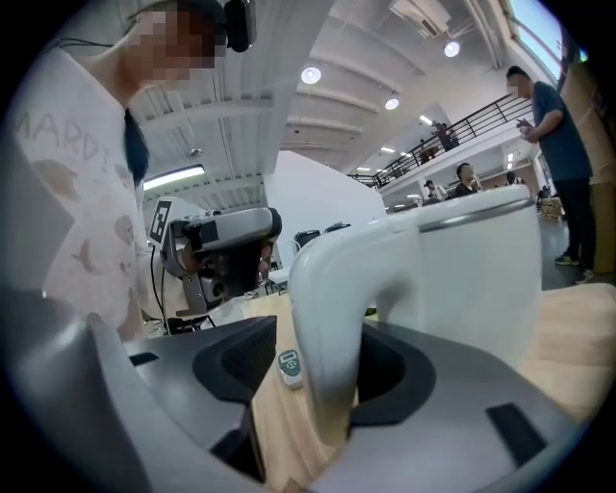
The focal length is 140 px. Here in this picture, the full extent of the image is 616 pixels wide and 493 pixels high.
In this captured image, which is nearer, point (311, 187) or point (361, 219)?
point (311, 187)

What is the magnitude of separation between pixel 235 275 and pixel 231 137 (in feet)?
8.189

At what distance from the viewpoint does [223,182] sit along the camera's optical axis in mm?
2788

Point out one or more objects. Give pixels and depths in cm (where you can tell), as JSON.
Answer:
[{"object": "small remote", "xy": [290, 366], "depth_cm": 25.1}, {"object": "handle", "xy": [327, 309]}]

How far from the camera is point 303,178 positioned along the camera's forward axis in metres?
3.424

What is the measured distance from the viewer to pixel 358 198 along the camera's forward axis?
4337mm

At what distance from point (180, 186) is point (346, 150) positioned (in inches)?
294.06

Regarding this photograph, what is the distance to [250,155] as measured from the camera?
225.8 cm

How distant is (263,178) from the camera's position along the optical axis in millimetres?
2851

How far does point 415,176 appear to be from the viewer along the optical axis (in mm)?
4635

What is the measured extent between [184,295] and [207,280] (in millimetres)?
38

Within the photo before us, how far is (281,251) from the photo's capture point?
292.7 centimetres

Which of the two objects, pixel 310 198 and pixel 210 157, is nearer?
pixel 210 157

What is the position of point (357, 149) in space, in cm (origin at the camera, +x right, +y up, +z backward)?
(233.7, 478.9, -629.3)

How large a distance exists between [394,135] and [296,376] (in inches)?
294.55

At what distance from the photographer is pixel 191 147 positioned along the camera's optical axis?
5.117ft

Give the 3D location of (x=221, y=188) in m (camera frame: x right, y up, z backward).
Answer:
(-1.960, 1.275, -2.804)

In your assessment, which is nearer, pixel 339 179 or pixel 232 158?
pixel 232 158
